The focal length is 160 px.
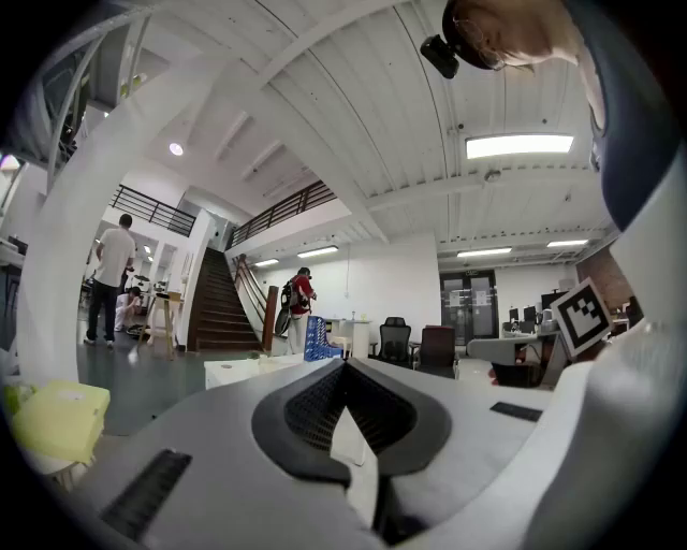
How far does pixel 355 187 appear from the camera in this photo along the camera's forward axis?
2.124 m

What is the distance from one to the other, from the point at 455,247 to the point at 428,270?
127.3cm

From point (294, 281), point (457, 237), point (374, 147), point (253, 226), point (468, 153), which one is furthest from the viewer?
point (253, 226)

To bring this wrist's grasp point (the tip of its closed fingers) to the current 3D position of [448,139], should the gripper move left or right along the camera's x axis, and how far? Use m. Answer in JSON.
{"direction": "right", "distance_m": 1.126}

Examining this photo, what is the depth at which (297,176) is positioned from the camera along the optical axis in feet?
19.752

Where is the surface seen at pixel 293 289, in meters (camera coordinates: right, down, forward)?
(-0.805, 0.226, 2.467)

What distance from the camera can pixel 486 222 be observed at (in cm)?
248.7

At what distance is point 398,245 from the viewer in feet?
10.985

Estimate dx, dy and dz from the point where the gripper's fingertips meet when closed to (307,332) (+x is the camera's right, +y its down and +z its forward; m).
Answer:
(-0.263, 0.340, 0.946)

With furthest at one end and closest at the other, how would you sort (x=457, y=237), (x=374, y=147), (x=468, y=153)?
(x=457, y=237)
(x=374, y=147)
(x=468, y=153)

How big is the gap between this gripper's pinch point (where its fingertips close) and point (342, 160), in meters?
2.242

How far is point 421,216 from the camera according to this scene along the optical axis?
8.855 ft

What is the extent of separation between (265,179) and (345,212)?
6.262m

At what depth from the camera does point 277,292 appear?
3.161 metres

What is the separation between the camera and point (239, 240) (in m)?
5.346

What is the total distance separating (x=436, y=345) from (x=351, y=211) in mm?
2375

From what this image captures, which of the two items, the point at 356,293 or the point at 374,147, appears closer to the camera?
the point at 374,147

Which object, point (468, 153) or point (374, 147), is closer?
point (468, 153)

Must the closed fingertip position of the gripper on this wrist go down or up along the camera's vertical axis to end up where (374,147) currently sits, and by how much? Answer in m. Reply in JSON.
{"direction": "up", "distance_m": 1.508}

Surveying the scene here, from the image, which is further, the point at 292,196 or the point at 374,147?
the point at 292,196

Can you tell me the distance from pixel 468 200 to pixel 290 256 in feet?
16.122

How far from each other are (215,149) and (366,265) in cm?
759.0

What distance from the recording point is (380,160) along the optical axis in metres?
1.708

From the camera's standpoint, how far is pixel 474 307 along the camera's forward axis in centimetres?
420.9

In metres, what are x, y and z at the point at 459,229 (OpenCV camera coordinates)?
(2.396, -0.956, 2.881)

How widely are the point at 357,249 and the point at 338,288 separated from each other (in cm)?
104.9

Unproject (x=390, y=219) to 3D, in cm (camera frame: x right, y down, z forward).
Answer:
(85.9, -105.2, 290.3)
